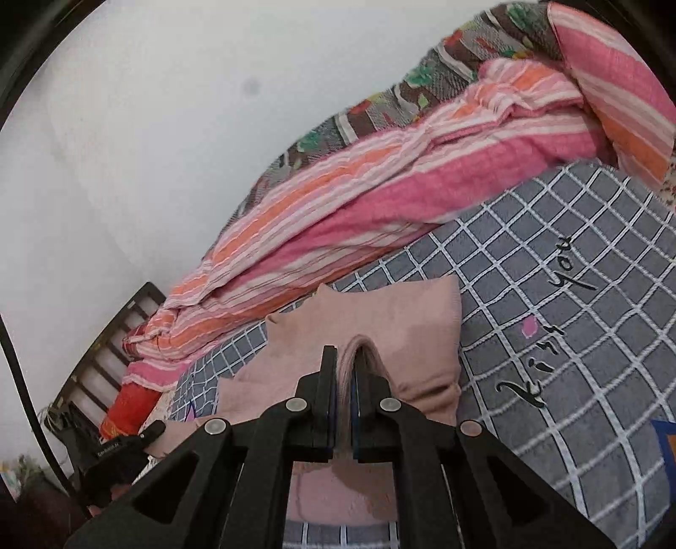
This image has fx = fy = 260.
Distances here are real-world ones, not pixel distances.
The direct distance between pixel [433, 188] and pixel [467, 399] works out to 11.1in.
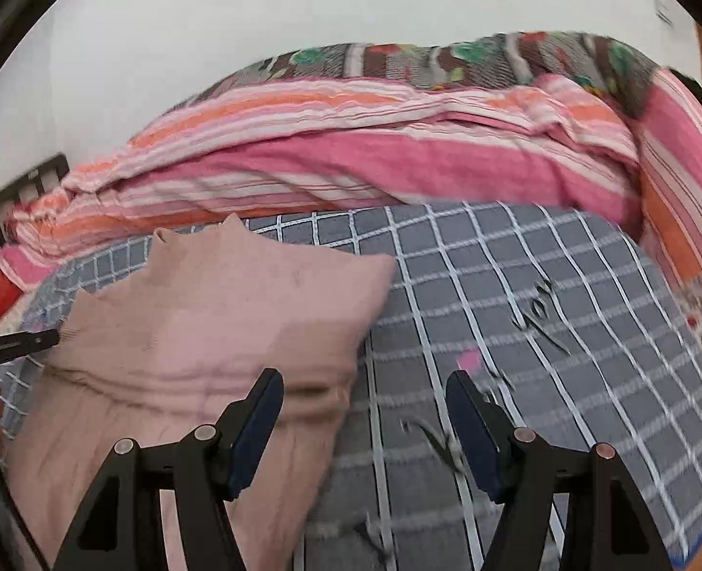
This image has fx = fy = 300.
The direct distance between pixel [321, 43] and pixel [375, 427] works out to 23.6in.
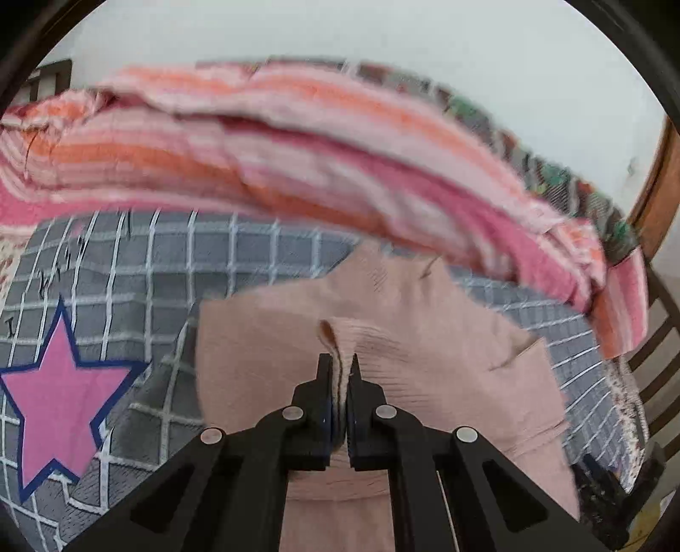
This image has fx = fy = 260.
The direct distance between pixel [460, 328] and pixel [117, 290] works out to 14.2in.
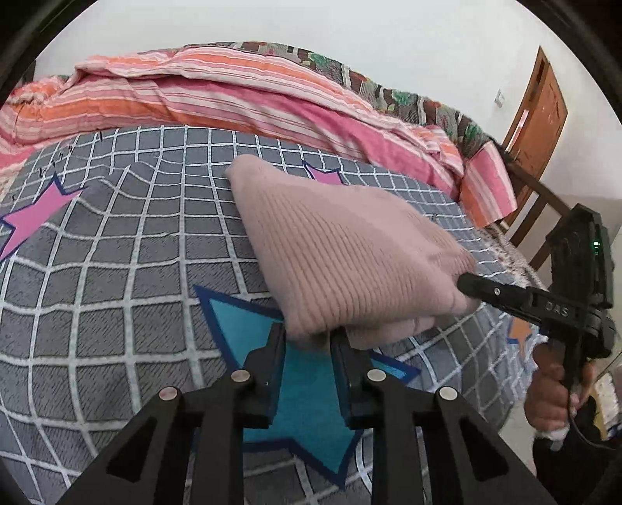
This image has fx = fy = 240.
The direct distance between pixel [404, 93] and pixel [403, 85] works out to 2.1in.
